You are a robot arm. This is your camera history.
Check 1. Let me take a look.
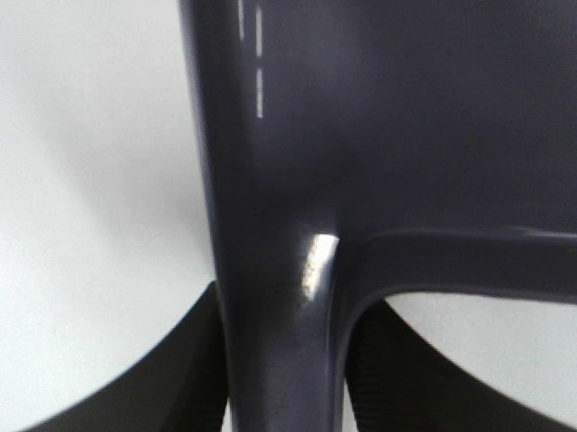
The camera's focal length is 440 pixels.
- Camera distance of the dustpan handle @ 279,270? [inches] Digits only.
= 4.5
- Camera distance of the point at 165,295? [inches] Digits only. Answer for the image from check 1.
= 5.3
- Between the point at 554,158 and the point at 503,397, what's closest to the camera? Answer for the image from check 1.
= point at 503,397
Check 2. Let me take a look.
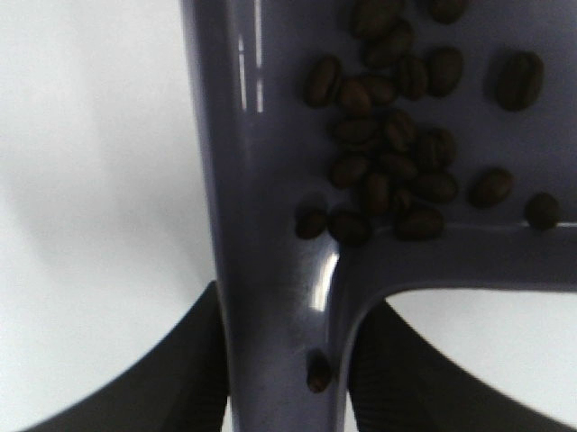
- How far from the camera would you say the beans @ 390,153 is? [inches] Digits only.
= 4.1
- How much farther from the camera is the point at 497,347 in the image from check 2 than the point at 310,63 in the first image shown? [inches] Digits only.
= 1.0
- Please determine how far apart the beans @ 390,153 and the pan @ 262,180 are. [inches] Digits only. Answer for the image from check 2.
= 1.2
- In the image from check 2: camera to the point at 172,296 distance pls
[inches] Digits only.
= 4.9
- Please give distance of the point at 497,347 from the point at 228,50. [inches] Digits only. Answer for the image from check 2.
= 4.1
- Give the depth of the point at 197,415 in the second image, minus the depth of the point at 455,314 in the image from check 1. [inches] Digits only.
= -1.5
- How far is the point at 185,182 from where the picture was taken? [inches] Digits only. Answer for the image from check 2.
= 4.3
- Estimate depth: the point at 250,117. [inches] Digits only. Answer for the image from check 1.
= 4.0
